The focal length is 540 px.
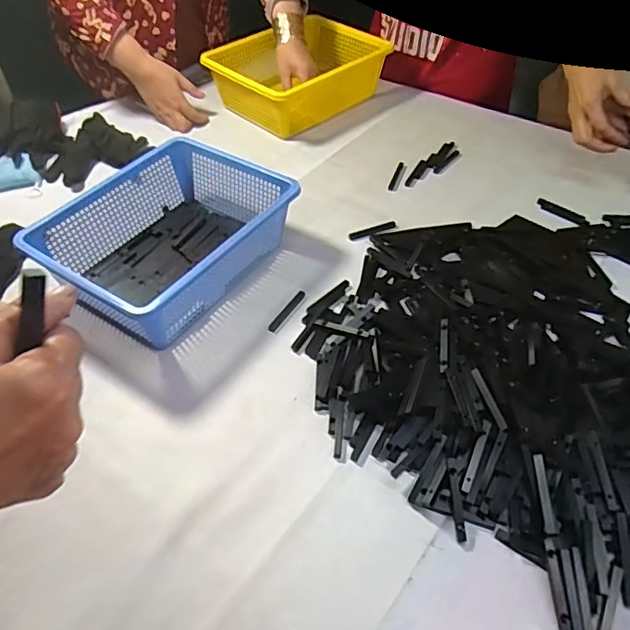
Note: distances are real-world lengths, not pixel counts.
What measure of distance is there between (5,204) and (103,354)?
0.452 m

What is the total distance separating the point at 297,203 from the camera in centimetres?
89.6

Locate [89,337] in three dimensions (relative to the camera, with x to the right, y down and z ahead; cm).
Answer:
(-29.2, 2.9, 70.2)

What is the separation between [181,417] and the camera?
24.80 inches

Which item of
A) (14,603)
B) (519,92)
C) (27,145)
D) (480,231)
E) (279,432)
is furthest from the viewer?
(519,92)

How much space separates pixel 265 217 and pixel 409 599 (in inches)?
18.72

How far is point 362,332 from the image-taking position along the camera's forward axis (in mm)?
675

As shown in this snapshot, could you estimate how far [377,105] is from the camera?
3.826 feet

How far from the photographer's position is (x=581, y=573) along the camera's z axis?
1.593 feet

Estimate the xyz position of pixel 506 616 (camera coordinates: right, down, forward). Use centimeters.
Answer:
(16.8, 26.5, 47.9)

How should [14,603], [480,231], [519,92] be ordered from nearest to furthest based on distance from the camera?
[14,603], [480,231], [519,92]

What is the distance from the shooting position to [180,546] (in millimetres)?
525

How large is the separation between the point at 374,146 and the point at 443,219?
0.859 ft

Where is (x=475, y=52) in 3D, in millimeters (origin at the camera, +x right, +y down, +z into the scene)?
(324, -529, 1098)

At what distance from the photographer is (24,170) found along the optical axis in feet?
3.218

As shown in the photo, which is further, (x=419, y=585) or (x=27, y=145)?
(x=27, y=145)

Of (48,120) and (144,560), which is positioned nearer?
(144,560)

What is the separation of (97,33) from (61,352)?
105.8cm

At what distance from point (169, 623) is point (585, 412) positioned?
45.2cm

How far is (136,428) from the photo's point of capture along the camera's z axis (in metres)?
0.611

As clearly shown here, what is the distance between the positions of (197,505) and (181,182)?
1.754 ft

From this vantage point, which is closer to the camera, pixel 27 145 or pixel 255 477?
pixel 255 477

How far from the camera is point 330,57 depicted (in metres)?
1.247
